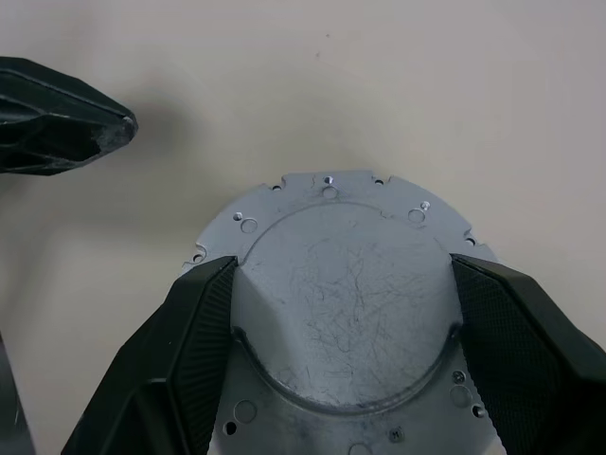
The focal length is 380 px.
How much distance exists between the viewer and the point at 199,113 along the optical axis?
0.182 meters

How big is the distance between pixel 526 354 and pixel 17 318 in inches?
6.18

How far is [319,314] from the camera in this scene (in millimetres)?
89

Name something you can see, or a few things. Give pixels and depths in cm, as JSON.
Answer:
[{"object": "lid", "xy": [346, 285], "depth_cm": 9.2}]

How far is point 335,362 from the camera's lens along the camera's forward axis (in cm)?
8.3

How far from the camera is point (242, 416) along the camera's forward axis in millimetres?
81

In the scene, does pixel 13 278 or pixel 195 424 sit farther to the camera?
pixel 13 278

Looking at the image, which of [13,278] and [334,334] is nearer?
[334,334]

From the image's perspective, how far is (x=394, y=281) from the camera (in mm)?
93

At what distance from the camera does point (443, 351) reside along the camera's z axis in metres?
0.085

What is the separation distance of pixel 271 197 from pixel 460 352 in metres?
0.063

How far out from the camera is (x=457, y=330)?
8.8cm

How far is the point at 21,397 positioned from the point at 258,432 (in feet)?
0.298

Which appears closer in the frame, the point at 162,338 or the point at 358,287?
the point at 162,338

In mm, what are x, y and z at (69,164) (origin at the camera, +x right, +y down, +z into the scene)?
(-72, -20, 116)

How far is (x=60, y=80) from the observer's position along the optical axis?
0.352ft

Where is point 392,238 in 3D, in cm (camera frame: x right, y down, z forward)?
(2.5, 0.3, 9.9)

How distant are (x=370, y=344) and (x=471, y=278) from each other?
0.027 metres
